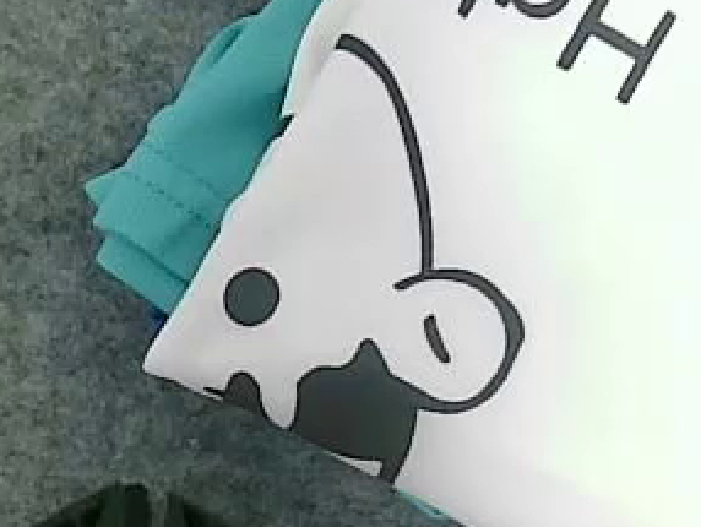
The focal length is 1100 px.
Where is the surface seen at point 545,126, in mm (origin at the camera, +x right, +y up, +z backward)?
(36, 25, -213)

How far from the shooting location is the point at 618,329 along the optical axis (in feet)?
0.668

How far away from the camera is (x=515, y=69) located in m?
0.215

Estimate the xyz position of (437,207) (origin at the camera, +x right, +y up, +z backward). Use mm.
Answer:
(16, 10, -207)

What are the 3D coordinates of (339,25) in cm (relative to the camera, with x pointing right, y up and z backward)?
(-0.2, 4.5, -21.3)

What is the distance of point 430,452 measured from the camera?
7.60 inches

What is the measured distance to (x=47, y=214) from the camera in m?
0.247

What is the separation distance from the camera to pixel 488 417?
0.194 m

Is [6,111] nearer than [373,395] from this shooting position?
No

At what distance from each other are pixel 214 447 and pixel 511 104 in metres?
0.101

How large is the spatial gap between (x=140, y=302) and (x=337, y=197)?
0.224ft

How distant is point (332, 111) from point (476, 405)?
2.36 inches

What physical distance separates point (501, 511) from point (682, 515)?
0.031 meters

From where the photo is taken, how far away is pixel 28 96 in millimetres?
249

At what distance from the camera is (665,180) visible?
0.703 ft

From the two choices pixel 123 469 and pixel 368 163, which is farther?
pixel 123 469

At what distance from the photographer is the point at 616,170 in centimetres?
21.3

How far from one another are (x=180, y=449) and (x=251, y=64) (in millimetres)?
88

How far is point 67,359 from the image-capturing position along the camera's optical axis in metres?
0.243

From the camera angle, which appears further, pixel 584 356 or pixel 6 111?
pixel 6 111
